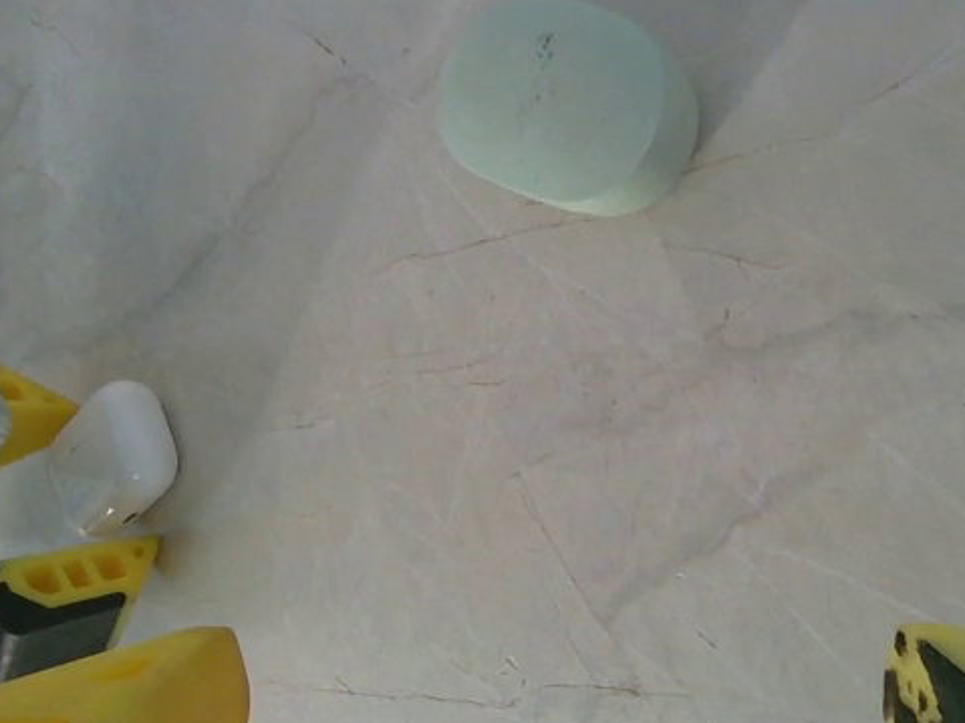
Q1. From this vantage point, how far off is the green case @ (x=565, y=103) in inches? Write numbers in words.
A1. six inches

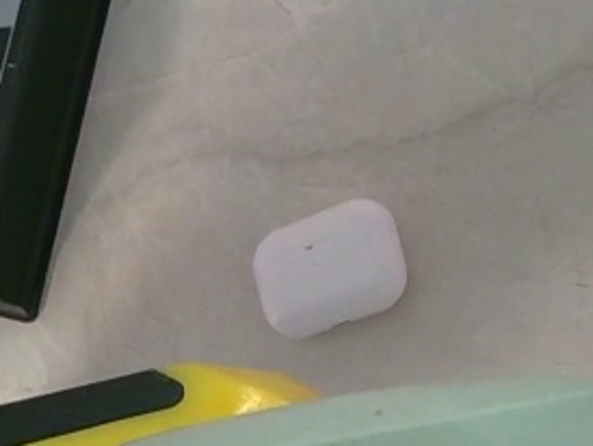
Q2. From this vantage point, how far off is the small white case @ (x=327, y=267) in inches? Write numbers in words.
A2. thirteen inches

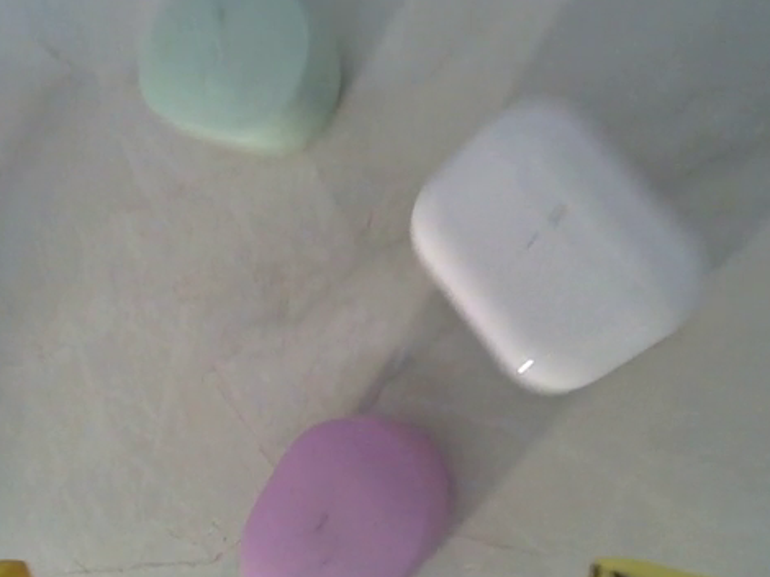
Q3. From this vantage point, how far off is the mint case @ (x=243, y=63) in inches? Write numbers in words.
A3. seven inches

